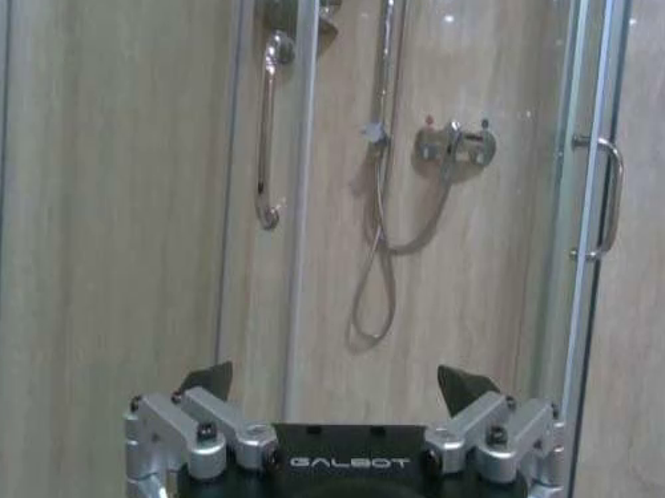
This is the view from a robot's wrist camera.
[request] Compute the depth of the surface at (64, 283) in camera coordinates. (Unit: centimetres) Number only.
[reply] 60.0
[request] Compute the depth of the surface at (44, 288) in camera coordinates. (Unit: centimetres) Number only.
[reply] 61.3
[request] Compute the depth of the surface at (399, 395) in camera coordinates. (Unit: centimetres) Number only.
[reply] 119.3
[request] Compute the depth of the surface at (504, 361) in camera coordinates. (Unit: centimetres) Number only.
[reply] 112.1
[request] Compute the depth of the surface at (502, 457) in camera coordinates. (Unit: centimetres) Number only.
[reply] 12.8
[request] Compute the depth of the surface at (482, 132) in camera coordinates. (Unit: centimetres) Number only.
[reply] 112.4
